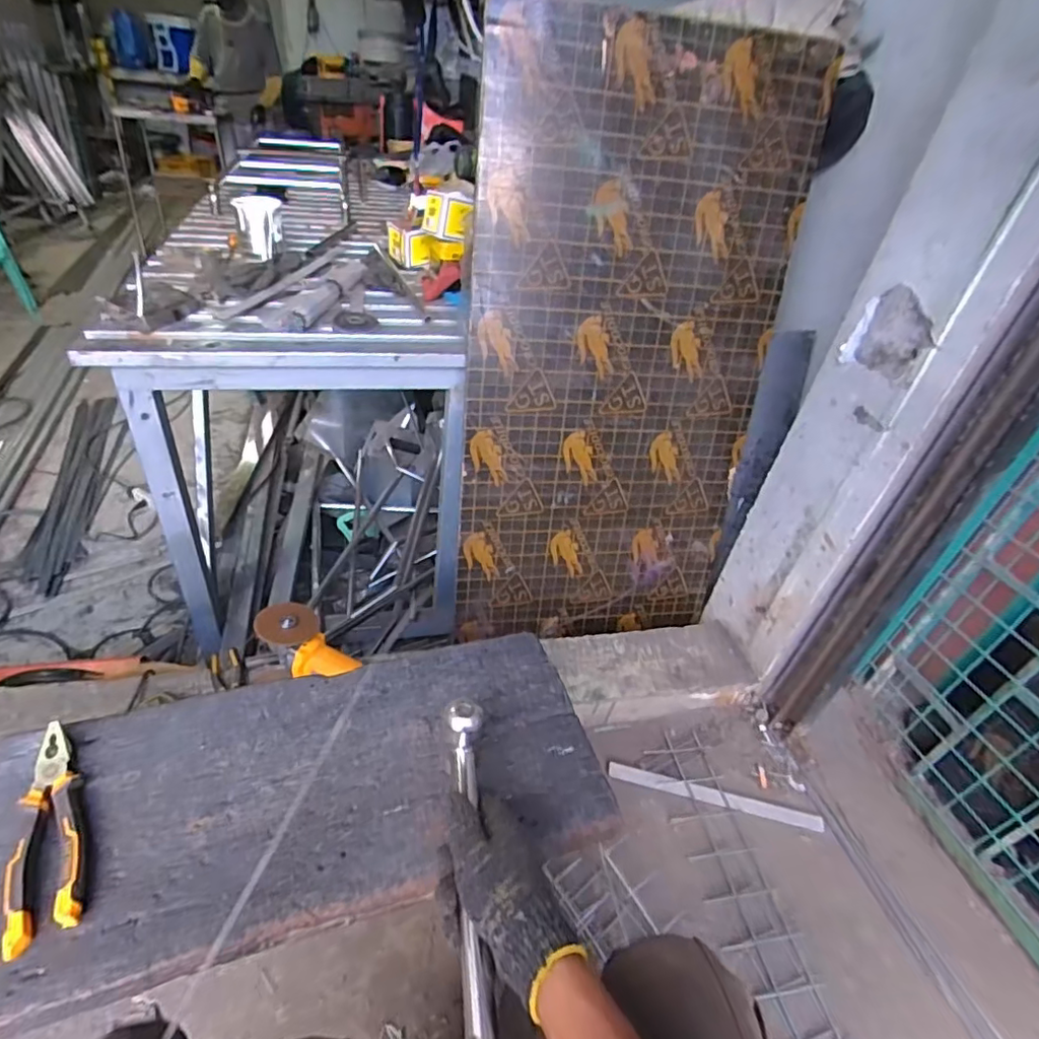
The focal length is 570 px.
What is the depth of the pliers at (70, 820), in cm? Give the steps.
Edges: (57, 721), (5, 962)
Real size across the line of sight ≈ 22.3 cm
Apparent size = √((57 - 5)² + (962 - 721)²) = 247 px
Distance from the camera = focal length · real size / apparent size = 570 · 22.3 / 247 = 51.5 cm
